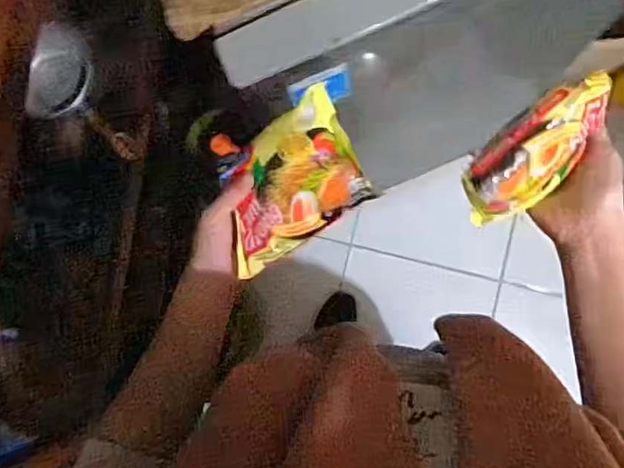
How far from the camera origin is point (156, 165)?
3.665 feet

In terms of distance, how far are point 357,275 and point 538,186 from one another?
1084 mm

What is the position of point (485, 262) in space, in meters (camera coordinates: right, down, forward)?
(0.451, 0.074, 1.441)

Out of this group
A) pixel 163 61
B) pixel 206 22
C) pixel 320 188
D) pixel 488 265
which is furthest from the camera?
pixel 488 265

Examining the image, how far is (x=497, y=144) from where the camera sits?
1.292 ft

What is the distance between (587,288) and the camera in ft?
1.411

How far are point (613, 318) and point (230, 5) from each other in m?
0.407

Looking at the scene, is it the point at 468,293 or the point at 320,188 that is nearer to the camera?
the point at 320,188

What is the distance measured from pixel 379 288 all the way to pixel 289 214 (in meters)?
1.136

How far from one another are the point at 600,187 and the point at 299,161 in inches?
9.03

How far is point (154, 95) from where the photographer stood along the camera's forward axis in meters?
1.095

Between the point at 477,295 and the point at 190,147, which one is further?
the point at 477,295

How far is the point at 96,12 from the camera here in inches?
38.55

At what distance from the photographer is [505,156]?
0.392 m

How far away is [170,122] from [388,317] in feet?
2.702

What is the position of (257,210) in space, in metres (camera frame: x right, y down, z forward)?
(-0.047, -0.020, 0.445)

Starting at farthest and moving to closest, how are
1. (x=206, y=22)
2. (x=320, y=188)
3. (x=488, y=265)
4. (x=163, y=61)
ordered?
1. (x=488, y=265)
2. (x=163, y=61)
3. (x=206, y=22)
4. (x=320, y=188)

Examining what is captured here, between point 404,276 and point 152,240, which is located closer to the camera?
point 152,240

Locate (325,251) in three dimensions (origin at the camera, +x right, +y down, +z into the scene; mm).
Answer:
(36, 47, 1487)

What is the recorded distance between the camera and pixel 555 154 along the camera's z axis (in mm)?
400

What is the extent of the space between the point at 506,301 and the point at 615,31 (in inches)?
26.12

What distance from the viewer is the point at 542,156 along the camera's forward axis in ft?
1.306

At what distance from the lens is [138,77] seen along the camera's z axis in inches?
41.81
